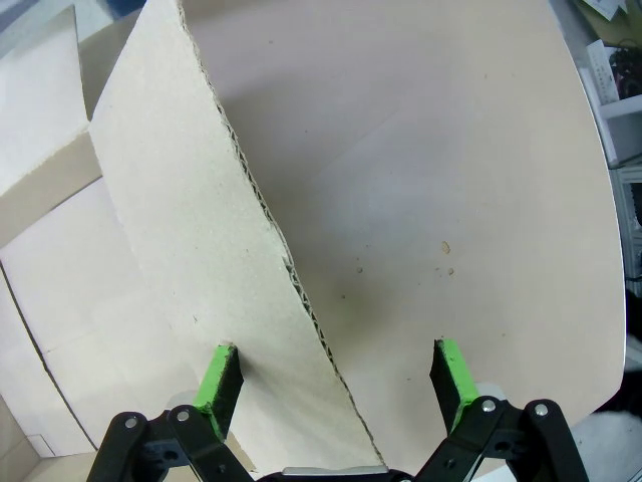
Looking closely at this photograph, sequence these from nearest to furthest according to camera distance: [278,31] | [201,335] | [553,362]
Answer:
[201,335], [278,31], [553,362]

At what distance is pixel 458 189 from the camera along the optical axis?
0.297 metres

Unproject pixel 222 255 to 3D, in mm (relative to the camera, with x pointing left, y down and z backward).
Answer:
(39, 2, -138)

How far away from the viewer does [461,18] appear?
0.279 metres

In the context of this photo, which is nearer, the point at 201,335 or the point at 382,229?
the point at 201,335

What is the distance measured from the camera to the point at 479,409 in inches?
3.62

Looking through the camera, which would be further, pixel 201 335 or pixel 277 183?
pixel 277 183

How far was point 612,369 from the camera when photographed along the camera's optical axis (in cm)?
33.0

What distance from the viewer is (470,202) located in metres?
0.298

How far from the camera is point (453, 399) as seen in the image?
0.347ft

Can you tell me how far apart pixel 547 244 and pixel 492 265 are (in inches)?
2.65

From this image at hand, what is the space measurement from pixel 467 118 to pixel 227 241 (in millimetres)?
254

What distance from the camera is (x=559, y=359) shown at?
32.2 cm

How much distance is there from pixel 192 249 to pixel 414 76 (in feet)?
0.796

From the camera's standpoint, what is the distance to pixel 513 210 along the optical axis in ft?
0.988

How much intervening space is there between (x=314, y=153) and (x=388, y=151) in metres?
0.062

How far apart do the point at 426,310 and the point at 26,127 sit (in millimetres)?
353

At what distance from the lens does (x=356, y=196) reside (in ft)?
0.963

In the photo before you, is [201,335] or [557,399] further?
[557,399]

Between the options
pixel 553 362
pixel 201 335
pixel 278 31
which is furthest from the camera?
pixel 553 362

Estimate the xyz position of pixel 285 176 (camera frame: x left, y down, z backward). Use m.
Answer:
(0.030, -0.059, -0.289)

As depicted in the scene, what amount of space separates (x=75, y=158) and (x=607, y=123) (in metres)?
1.599

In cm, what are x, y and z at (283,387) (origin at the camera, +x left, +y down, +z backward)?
(1.6, 5.7, -14.2)
